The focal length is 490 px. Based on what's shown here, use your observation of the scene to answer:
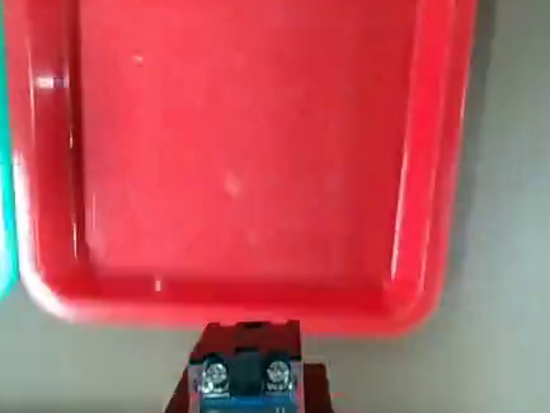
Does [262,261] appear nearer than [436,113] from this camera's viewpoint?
No

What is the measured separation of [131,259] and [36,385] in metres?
0.122

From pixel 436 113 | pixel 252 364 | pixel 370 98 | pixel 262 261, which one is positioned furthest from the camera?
pixel 262 261

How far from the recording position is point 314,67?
1.000 ft

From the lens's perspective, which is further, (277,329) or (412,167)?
(412,167)

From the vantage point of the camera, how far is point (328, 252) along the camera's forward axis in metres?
0.326

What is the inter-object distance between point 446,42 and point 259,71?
0.365ft

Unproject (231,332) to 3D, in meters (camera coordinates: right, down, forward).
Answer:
(-0.013, 0.037, 0.145)

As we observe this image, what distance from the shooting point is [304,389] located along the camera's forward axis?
13.0cm

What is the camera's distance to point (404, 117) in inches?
12.12

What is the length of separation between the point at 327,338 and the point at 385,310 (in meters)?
0.053

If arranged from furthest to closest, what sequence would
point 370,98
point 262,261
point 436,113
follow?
point 262,261
point 370,98
point 436,113

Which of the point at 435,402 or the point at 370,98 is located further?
the point at 435,402

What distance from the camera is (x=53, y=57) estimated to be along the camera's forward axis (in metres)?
0.299

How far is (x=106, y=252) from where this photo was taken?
33.2 centimetres

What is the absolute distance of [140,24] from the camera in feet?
0.997

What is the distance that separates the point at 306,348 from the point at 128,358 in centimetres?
12.6

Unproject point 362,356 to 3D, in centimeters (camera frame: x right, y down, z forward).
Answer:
(6.2, 10.5, 34.3)

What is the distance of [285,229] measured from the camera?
0.324 meters

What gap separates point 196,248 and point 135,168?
6.5 centimetres

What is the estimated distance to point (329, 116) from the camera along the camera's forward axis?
12.20 inches

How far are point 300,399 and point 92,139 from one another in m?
0.247

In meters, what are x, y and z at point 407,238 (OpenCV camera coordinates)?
(0.085, 0.020, 0.313)
